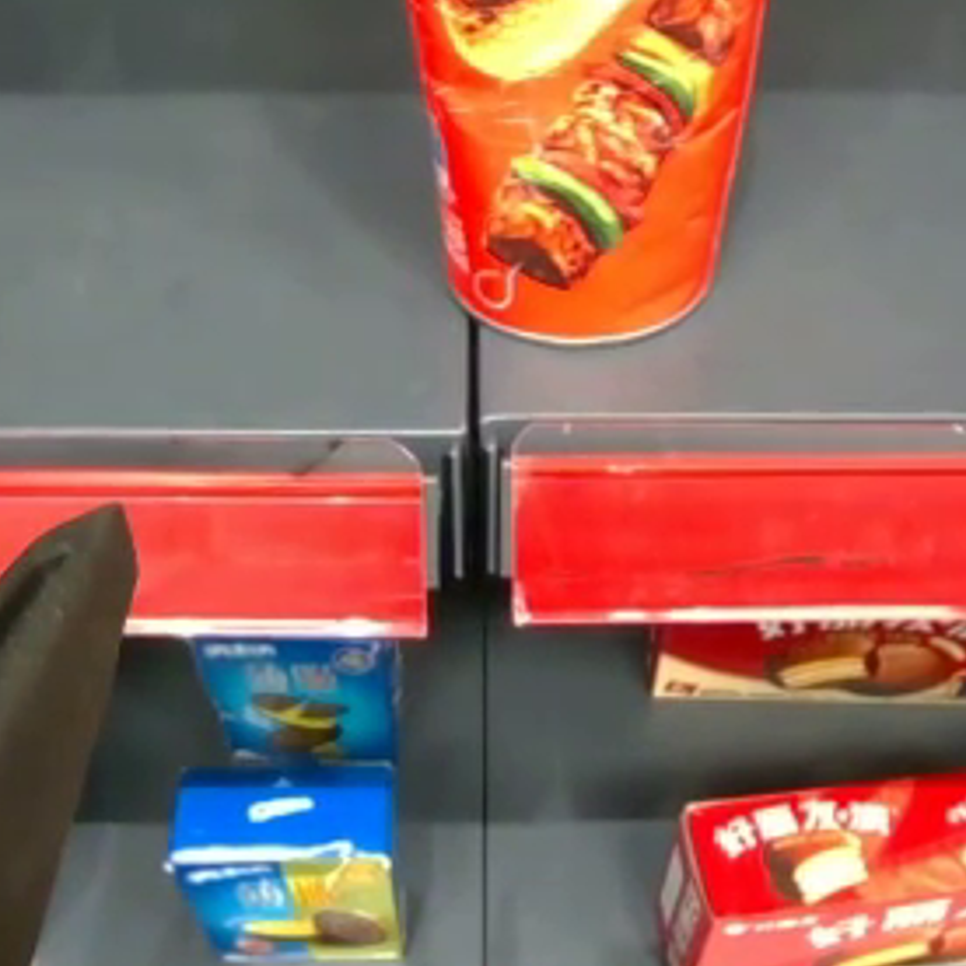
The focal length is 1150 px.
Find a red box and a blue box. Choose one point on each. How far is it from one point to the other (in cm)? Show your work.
Red box: pixel (841, 883), depth ~ 46.3 cm
Blue box: pixel (281, 834), depth ~ 45.4 cm
Offset across the image ~ 22.6 cm
Depth offset = 46.3 - 45.4 = 0.9 cm
Total distance = sqrt(offset across the image**2 + depth offset**2) = sqrt(22.6**2 + 0.9**2) = 22.6 cm
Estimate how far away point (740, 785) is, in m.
0.578
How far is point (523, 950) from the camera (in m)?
0.532
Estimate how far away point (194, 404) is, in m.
0.256
